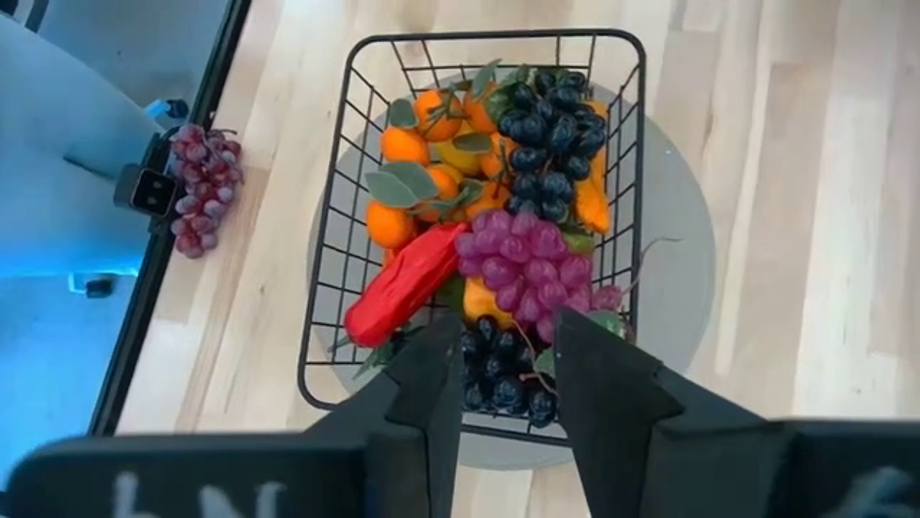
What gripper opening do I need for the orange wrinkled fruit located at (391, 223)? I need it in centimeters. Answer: I'd put it at 3.6 centimeters.
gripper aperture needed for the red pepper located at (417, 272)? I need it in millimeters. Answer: My estimate is 42 millimeters.
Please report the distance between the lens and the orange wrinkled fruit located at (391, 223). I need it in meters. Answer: The orange wrinkled fruit located at (391, 223) sits about 0.356 meters away.
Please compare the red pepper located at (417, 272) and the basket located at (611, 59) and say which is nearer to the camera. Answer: The red pepper is closer.
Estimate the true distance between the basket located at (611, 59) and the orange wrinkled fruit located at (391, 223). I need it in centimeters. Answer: Approximately 27.9 centimeters.
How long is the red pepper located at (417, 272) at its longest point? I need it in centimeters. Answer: I'd say 12.2 centimeters.
